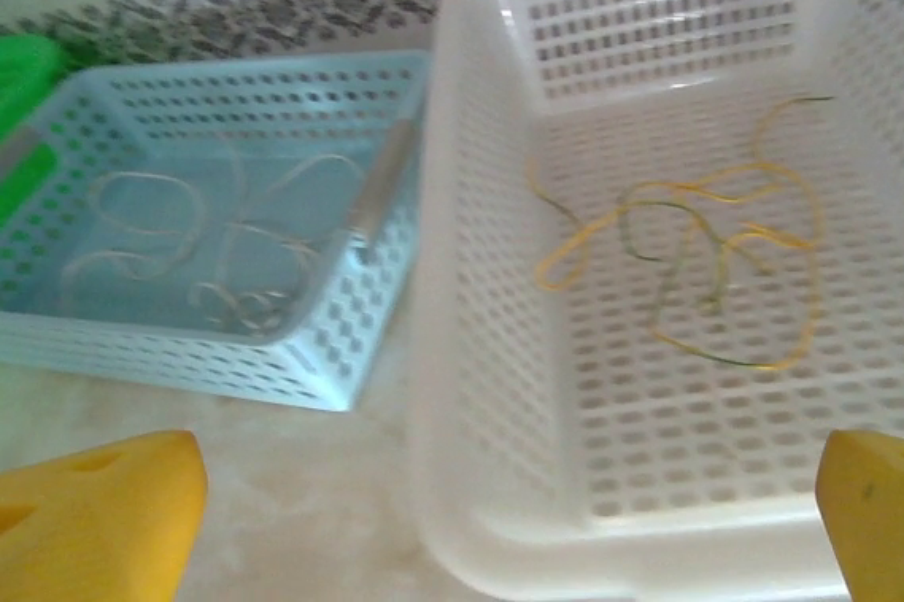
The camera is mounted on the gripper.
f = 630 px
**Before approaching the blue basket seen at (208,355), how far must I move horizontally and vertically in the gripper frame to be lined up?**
left 13.8 cm / down 10.6 cm

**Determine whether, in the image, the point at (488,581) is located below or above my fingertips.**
below

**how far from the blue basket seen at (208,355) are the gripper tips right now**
24.0 cm

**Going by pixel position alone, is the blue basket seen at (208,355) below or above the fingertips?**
above

